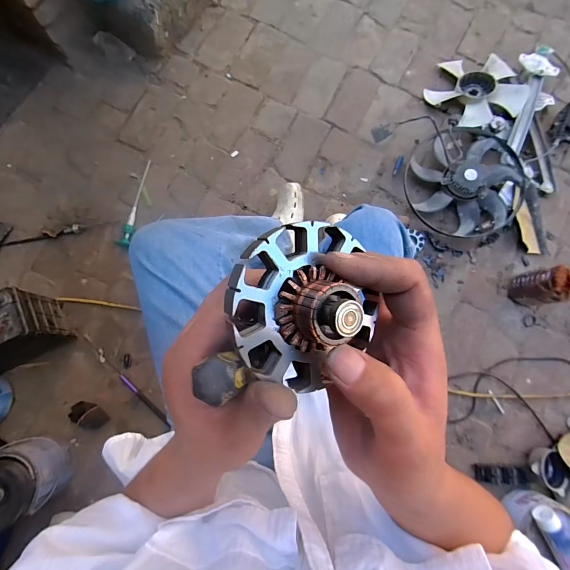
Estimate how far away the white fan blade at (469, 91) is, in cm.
106.0
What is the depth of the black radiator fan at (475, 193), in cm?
98.5
